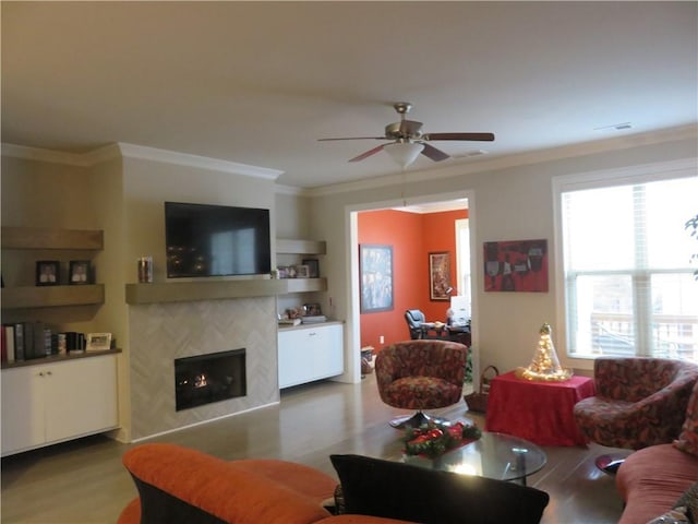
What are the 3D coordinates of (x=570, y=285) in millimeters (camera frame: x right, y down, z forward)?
(2140, 226, 5152)

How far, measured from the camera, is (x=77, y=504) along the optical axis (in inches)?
133

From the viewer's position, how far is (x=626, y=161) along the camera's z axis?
4.79 metres

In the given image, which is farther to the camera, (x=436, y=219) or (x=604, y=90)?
(x=436, y=219)

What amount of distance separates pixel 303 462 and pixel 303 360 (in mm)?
2421

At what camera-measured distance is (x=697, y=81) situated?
3354mm

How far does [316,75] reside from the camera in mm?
3094

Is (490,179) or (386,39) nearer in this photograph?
(386,39)

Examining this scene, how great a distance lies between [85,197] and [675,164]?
5283mm

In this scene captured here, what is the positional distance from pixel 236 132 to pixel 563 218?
3.15m

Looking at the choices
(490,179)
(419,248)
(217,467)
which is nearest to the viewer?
(217,467)

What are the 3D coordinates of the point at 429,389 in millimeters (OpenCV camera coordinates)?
(686, 1088, 4574)

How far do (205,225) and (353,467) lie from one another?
383 centimetres

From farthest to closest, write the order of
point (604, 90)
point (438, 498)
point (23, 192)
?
point (23, 192) > point (604, 90) > point (438, 498)

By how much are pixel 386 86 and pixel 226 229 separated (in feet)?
8.17

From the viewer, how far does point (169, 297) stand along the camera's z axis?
187 inches

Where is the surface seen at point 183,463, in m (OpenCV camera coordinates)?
(-0.57, 0.69, 1.84)

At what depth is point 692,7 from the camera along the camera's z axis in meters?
2.38

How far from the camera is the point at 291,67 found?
9.70ft

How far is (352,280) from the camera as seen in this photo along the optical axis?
6.89 metres

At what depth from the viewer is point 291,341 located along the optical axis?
6.25 metres

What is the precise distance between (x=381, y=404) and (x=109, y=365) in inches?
108

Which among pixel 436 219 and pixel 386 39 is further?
pixel 436 219
